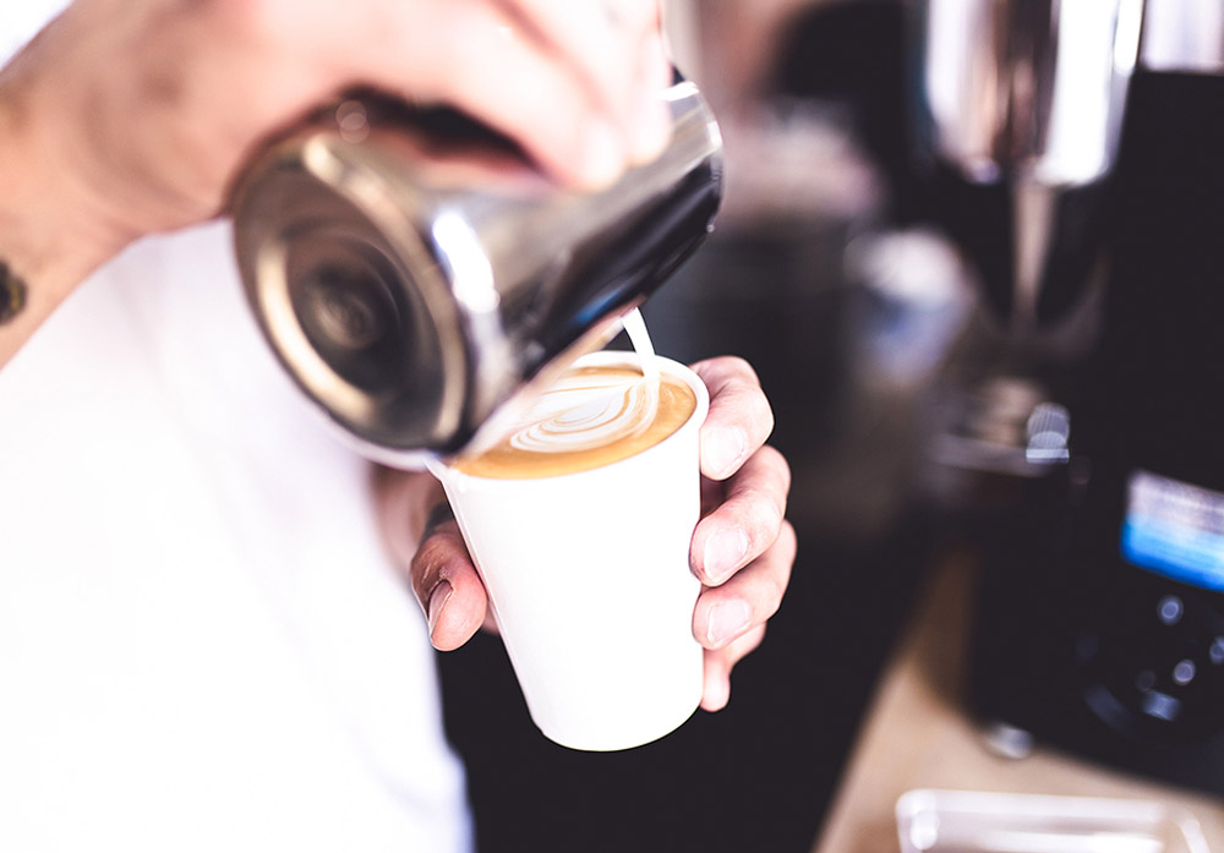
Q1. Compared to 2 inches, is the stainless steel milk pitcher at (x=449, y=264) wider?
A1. Yep

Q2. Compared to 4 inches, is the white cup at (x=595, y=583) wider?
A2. Nope

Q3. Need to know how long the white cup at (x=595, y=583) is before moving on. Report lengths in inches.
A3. 4.7 inches

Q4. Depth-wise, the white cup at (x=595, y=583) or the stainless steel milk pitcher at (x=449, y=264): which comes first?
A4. The stainless steel milk pitcher

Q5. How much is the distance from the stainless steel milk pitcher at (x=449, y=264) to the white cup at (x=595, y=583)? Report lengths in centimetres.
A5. 12.9 centimetres

